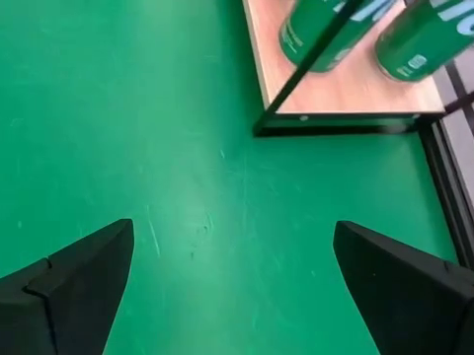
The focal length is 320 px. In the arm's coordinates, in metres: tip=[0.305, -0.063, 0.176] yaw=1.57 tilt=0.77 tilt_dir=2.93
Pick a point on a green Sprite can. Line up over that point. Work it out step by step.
Green Sprite can: pixel (437, 26)
Where the gripper would land: (177, 275)
Offset right in the image ≈ 0.201 m
Offset up in the image ≈ 0.198 m
Image right, in the arm's axes = (cos(yaw), sin(yaw)) = (cos(1.57), sin(1.57)) = (0.001, 1.000)
Image up, in the arm's axes = (-sin(yaw), cos(yaw)) = (-1.000, 0.001)
Move = offset right × image right + offset up × image up = 0.201 × (0.001, 1.000) + 0.198 × (-1.000, 0.001) = (-0.198, 0.201) m
New position = tip + move = (0.305, -0.063) + (-0.198, 0.201) = (0.107, 0.138) m
Length of the move = √((-0.198)² + 0.201²) = 0.282 m
Lined up already (within 0.02 m)? 0.282 ≥ 0.02, so no
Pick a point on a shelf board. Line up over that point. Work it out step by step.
Shelf board: pixel (351, 90)
Where the gripper would land: (177, 275)
Offset right in the image ≈ 0.158 m
Offset up in the image ≈ 0.174 m
Image right, in the arm's axes = (cos(yaw), sin(yaw)) = (cos(1.57), sin(1.57)) = (0.001, 1.000)
Image up, in the arm's axes = (-sin(yaw), cos(yaw)) = (-1.000, 0.001)
Move = offset right × image right + offset up × image up = 0.158 × (0.001, 1.000) + 0.174 × (-1.000, 0.001) = (-0.174, 0.158) m
New position = tip + move = (0.305, -0.063) + (-0.174, 0.158) = (0.131, 0.095) m
Length of the move = √((-0.174)² + 0.158²) = 0.235 m
Lined up already (within 0.02 m)? 0.235 ≥ 0.02, so no
